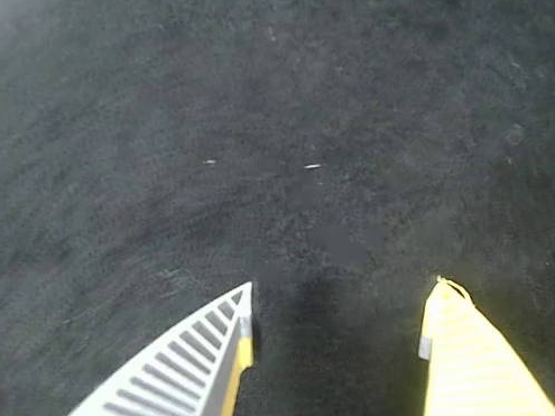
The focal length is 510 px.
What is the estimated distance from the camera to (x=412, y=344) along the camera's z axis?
5.46 inches

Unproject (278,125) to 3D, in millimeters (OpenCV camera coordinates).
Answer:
(0, -23, 141)

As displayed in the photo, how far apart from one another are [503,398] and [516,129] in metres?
0.078

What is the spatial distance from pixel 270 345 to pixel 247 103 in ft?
0.220

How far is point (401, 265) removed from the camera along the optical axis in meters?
0.139

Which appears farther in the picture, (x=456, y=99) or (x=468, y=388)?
(x=456, y=99)

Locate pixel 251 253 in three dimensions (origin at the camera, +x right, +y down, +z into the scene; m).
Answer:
(-0.007, 0.013, 0.141)

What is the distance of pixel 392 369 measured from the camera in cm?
13.9

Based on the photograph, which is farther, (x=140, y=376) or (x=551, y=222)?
(x=551, y=222)

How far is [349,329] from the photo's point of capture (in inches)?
5.50

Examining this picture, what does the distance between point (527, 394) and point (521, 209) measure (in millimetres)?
64

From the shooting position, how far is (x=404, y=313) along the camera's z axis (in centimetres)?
13.9

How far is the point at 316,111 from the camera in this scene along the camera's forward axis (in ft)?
0.460

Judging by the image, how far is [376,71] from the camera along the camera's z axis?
0.458 feet

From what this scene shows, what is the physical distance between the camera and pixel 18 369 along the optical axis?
0.144 m

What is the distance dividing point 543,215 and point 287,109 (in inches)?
2.95

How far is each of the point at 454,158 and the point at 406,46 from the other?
1.30 inches

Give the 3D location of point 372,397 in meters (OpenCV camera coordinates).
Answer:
(0.026, 0.052, 0.140)

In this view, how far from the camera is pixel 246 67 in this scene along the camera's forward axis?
141 mm

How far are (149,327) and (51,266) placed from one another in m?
0.032

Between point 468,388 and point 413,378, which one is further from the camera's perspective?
point 413,378
